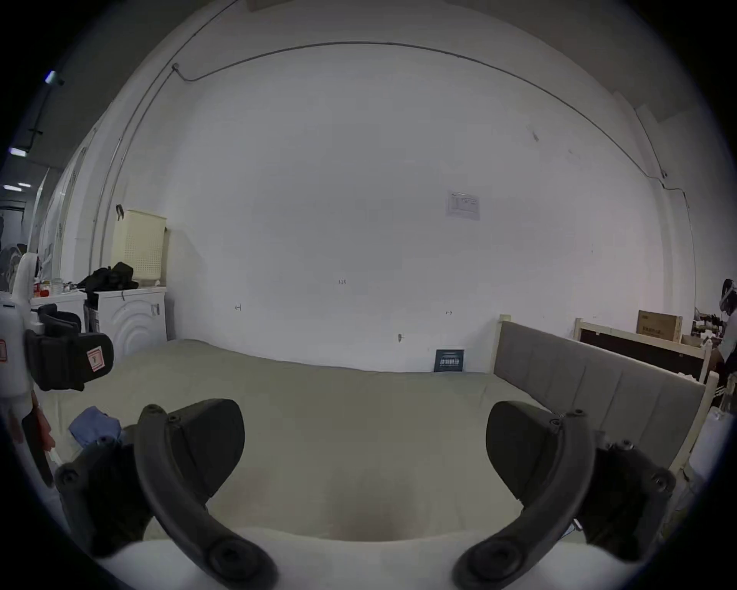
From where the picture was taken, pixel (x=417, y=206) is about 115.0 centimetres away.
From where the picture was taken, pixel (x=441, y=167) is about 113.7 centimetres away.
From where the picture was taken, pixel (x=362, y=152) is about 112.8 centimetres away.
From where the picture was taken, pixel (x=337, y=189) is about 114.0 centimetres away.
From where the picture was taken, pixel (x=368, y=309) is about 117.3 centimetres away.
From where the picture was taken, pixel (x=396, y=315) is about 117.6 centimetres away.
